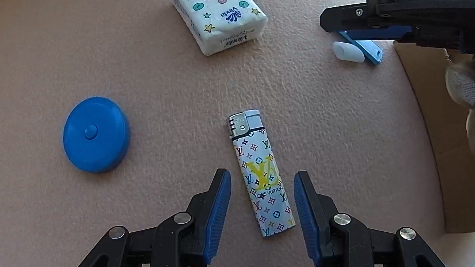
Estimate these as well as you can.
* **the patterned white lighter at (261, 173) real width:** 0.022 m.
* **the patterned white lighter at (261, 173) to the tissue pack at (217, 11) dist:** 0.116 m.
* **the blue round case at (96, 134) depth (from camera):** 0.111 m.
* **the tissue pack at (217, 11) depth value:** 0.148 m.
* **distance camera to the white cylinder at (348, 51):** 0.193 m.
